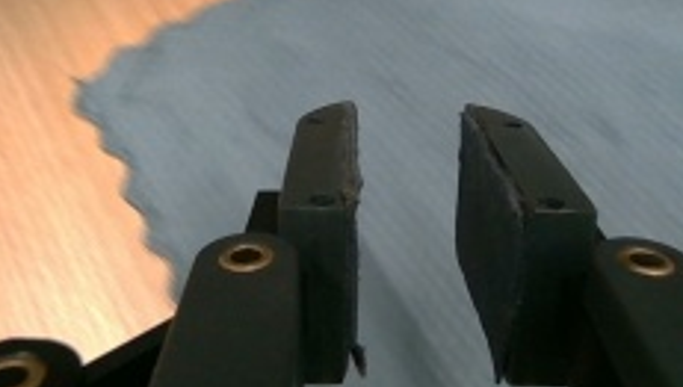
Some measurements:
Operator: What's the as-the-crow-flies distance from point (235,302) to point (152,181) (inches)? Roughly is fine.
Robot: 4 inches
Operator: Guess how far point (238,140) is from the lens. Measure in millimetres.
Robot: 152 millimetres
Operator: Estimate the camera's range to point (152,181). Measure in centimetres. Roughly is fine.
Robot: 15 centimetres
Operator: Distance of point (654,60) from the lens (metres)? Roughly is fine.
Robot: 0.15 metres
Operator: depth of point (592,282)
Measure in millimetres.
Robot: 70 millimetres
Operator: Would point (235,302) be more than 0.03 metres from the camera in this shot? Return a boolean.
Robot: true
